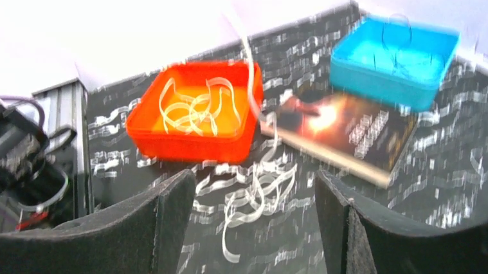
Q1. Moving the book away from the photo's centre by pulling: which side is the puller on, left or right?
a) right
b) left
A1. a

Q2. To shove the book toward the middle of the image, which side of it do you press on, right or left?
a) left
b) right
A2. b

